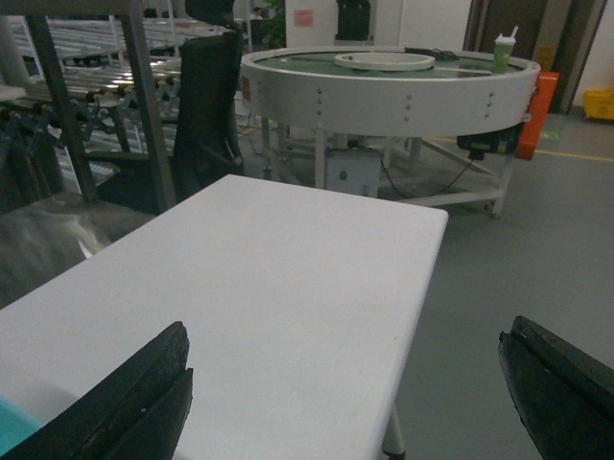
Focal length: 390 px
1. What's the camera's distance to the green cup at (503,53) in m?
That's 1.867 m.
2. Based on this photo, what's the distance between the green cup at (503,53) and point (130,304) in m?
approx 2.040 m
3. please estimate depth for point (121,320)
Measure in m.
Roughly 0.469 m from the viewpoint.
